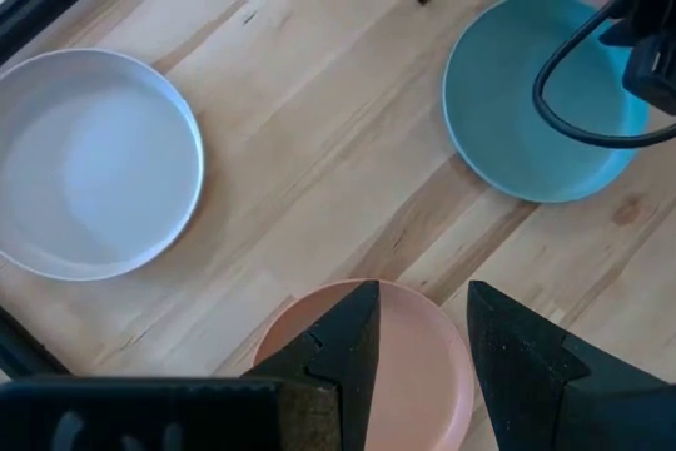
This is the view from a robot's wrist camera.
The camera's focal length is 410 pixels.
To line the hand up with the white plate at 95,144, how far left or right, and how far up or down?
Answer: Left: 26.1 cm, then up: 0.7 cm.
